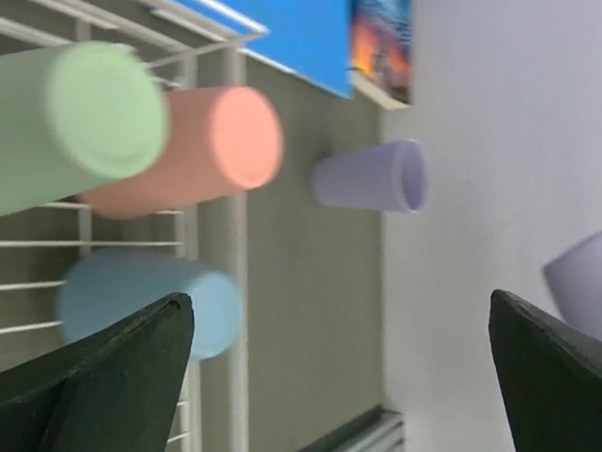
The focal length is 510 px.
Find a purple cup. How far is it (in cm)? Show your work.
Location: (382, 177)
Endpoints: (313, 176), (427, 176)
Size in the image = 427 − 313 = 114 px
Actual size ≈ 14.2 cm
Depth = focal length × actual size / size in the image = 510 × 14.2 / 114 = 63.5 cm
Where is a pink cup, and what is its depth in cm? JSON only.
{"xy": [225, 144], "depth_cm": 28.4}
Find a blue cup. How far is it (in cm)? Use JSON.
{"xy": [114, 282], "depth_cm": 31.4}
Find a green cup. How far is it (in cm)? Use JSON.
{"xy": [21, 131], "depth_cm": 21.2}
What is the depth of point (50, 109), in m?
0.203
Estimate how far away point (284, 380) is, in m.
0.602
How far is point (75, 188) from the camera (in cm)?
24.2
